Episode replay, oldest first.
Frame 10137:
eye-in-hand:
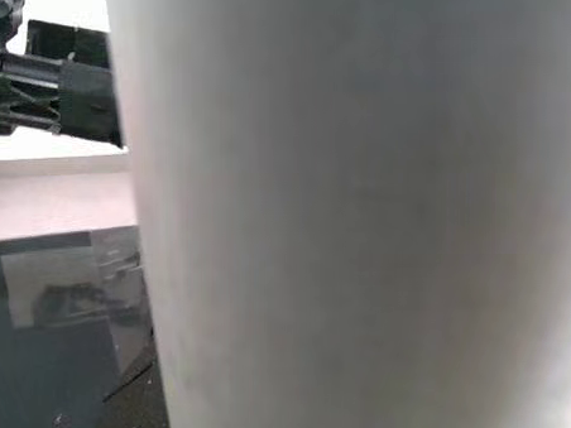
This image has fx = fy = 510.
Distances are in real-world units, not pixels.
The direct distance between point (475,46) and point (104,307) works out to 28cm.
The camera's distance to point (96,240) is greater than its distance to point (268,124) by 28cm.
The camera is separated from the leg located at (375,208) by 4cm.
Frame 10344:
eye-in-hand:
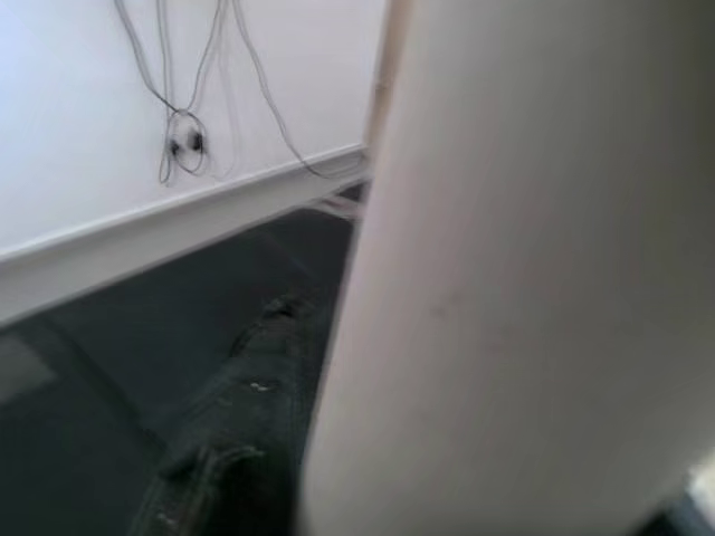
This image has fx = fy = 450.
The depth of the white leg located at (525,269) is 4cm.
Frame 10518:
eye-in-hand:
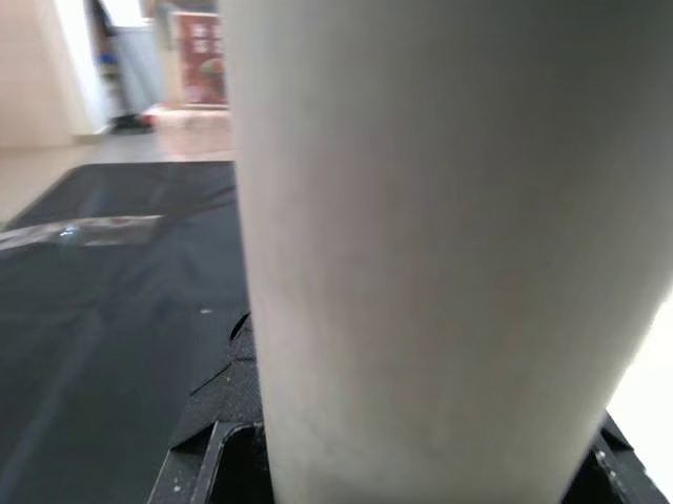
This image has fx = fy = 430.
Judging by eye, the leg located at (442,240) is 4cm from the camera.
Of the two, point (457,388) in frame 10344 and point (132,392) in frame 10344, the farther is point (132,392) in frame 10344.
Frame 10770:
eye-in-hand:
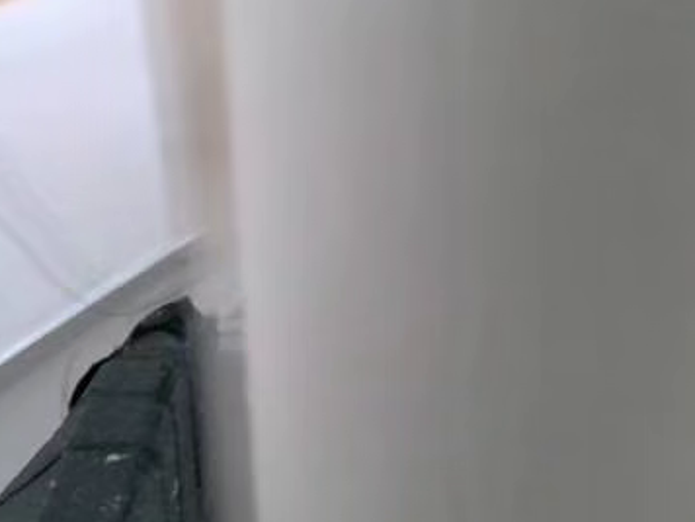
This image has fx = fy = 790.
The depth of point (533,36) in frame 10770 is 5cm.
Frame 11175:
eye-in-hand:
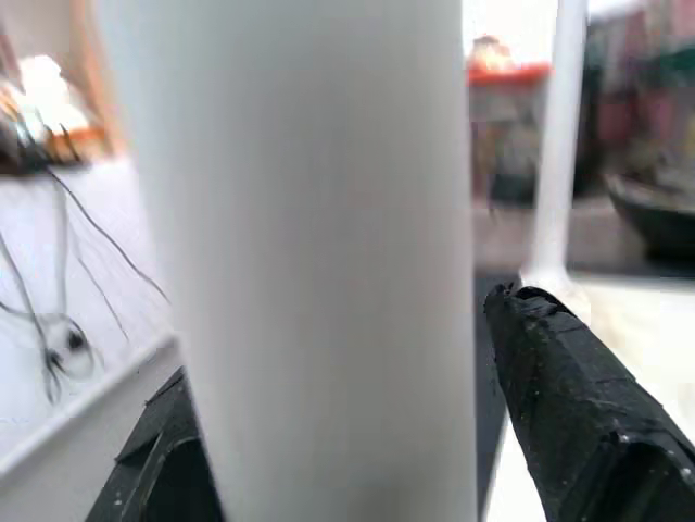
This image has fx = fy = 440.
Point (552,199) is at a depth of 46cm.
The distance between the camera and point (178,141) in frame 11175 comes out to 7cm.
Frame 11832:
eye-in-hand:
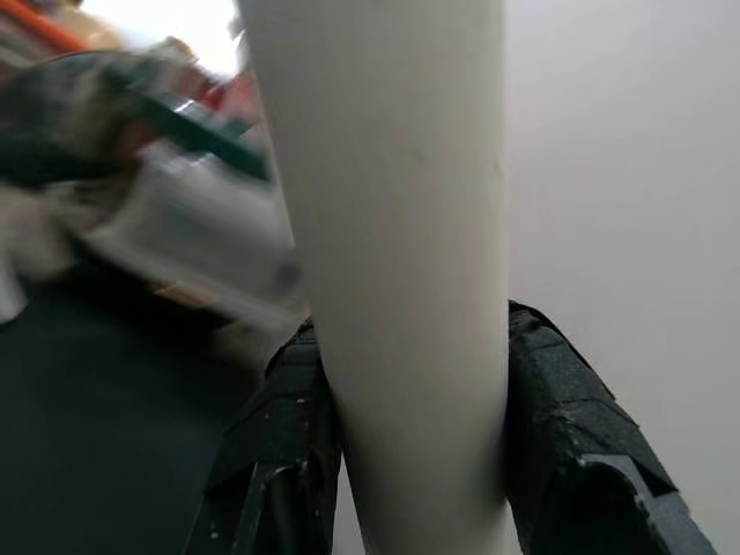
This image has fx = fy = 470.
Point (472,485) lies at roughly 7cm from the camera.
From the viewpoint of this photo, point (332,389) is 7cm away.
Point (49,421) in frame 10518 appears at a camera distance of 24cm.
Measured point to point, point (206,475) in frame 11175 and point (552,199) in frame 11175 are 47cm apart.
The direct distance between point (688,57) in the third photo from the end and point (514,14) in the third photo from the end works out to 1cm.
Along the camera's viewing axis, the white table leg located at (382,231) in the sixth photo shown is 6cm out.
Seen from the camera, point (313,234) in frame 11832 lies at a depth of 6cm.
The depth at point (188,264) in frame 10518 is 39cm.
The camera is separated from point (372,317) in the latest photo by 6cm.
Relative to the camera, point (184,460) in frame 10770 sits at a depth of 8cm.
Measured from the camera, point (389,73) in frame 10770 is 5cm away.
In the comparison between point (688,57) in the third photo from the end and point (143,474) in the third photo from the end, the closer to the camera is point (688,57) in the third photo from the end.
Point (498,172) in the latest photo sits 6cm from the camera.
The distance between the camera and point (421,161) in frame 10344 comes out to 4cm.
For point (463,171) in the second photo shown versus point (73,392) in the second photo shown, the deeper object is point (73,392) in the second photo shown.
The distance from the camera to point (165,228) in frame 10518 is 45cm.
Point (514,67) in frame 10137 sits 4cm from the camera.
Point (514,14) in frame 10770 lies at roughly 5cm from the camera.
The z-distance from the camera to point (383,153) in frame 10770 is 5cm.
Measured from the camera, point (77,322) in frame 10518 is 32cm away.
